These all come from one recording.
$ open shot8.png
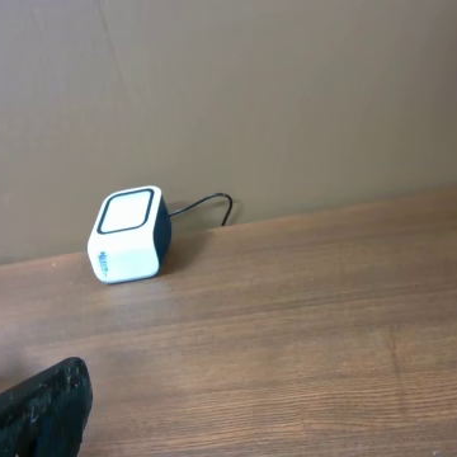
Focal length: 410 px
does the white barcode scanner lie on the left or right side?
left

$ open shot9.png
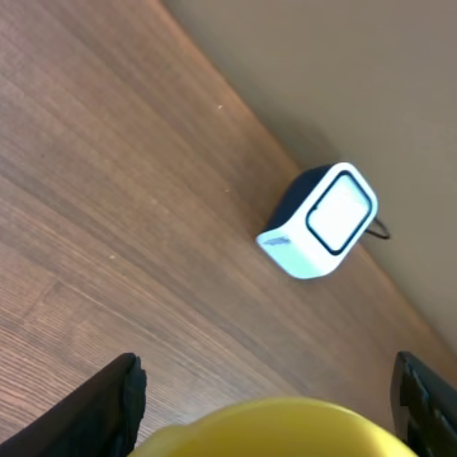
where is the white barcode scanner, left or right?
right

